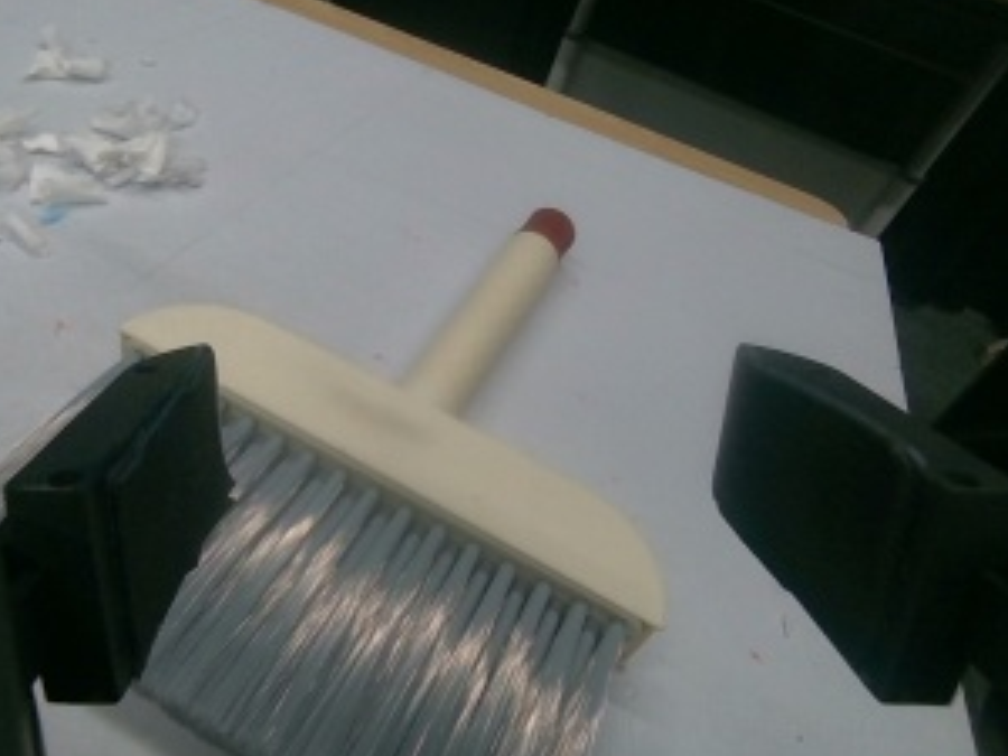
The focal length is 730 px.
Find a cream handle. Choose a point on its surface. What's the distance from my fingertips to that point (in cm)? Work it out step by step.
Where the fingertips would meet: pixel (470, 411), depth ≈ 11.2 cm
Cream handle: pixel (455, 361), depth ≈ 24.4 cm
Forward = object depth − fingertip depth = 24.4 − 11.2 = 13.2 cm
Right of the fingertips ≈ 0.6 cm
Down from the fingertips ≈ -0.9 cm
Straight-line distance = √(forward² + right² + down²) = √(13.2² + 0.6² + (-0.9)²) = 13.2 cm
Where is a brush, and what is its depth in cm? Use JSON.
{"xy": [414, 606], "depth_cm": 16.9}
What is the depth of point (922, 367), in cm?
172.0
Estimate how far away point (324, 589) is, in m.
0.167
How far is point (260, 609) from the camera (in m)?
0.160
